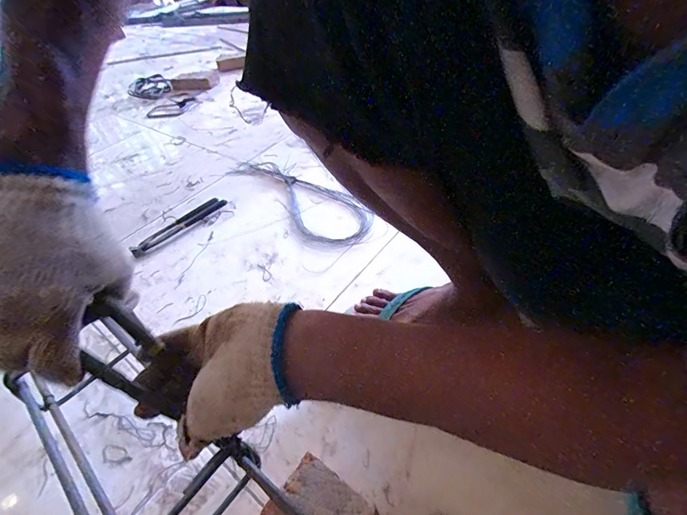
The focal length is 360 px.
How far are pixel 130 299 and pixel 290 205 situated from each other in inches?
20.50

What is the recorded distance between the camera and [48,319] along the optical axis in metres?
0.237

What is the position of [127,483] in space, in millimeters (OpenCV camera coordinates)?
(-262, 274, 433)

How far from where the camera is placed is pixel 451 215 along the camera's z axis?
1.120 feet

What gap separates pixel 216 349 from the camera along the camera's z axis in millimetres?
251

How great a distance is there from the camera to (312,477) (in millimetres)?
344

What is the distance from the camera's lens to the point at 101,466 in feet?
1.464

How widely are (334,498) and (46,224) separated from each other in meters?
0.325

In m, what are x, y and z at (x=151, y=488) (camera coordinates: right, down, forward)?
(-0.231, 0.277, 0.429)

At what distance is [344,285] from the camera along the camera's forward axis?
0.630m

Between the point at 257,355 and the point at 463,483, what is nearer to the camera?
the point at 257,355

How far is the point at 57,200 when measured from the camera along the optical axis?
9.81 inches

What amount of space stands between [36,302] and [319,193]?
0.623 meters

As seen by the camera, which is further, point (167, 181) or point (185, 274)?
point (167, 181)

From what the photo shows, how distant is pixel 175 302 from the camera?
634mm

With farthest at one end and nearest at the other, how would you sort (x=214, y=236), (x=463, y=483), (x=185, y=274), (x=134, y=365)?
(x=214, y=236) → (x=185, y=274) → (x=134, y=365) → (x=463, y=483)

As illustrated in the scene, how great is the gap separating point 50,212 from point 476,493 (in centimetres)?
47.9

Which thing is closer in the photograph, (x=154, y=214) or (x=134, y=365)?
(x=134, y=365)

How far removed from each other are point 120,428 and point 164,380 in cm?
27.0

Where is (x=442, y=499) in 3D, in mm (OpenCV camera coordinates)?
(110, 268, 395)

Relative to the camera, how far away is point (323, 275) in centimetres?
65.4

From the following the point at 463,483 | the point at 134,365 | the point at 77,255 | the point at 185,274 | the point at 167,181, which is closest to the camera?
the point at 77,255

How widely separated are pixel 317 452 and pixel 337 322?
26.1 centimetres
